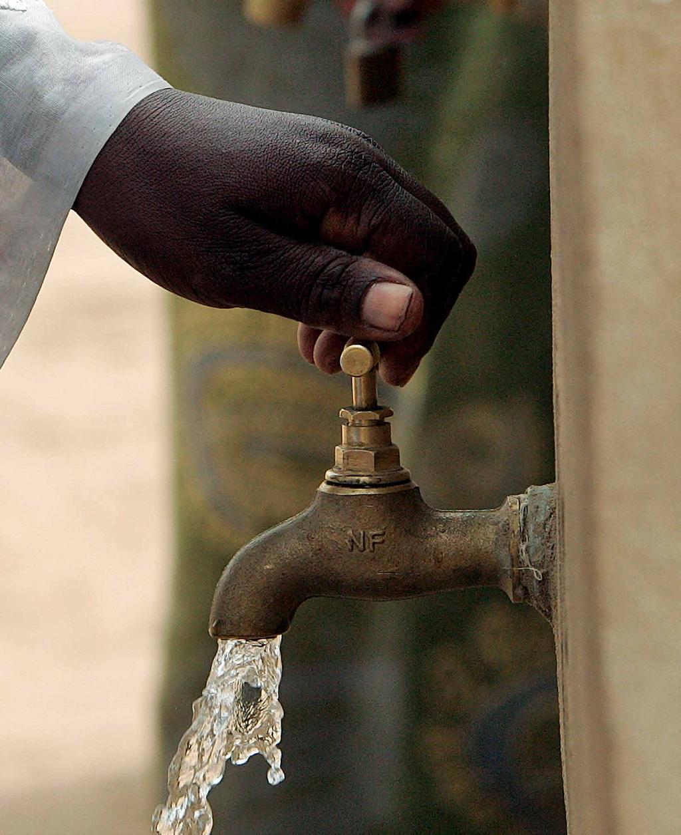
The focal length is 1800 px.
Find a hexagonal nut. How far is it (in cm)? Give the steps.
Position in the image: (367, 459)
Endpoints: (336, 459), (399, 458)
Size in pixels = sqrt((399 - 336)**2 + (459 - 458)**2) = 63 px
Real size ~ 2.0 cm
Depth = focal length * real size / size in pixels = 1800 * 2.0 / 63 = 57.1 cm
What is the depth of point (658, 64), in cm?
42.7
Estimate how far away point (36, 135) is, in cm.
61.5
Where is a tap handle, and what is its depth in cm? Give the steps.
Position in the image: (362, 370)
Endpoints: (357, 339), (366, 408)
Size in pixels = sqrt((366 - 357)**2 + (408 - 339)**2) = 70 px
Real size ~ 2.2 cm
Depth = focal length * real size / size in pixels = 1800 * 2.2 / 70 = 56.6 cm
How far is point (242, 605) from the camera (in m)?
0.584
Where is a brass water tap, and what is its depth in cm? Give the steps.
Position in the image: (382, 533)
Endpoints: (232, 559), (552, 508)
Size in pixels = sqrt((552 - 232)**2 + (559 - 508)**2) = 324 px
Real size ~ 10.3 cm
Depth = focal length * real size / size in pixels = 1800 * 10.3 / 324 = 57.2 cm
